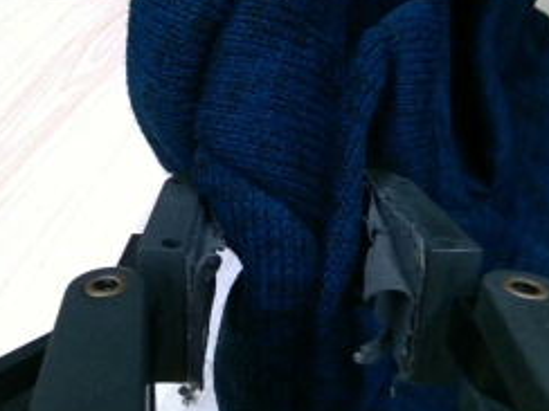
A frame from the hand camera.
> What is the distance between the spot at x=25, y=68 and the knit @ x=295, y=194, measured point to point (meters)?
In the real scene, the spot at x=25, y=68 and the knit @ x=295, y=194 are separated by 0.266 m, point to point.
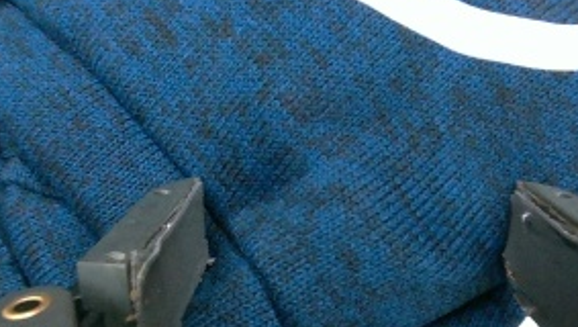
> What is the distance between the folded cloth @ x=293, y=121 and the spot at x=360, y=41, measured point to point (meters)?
In the real scene, the folded cloth @ x=293, y=121 and the spot at x=360, y=41 are separated by 0.029 m, point to point.
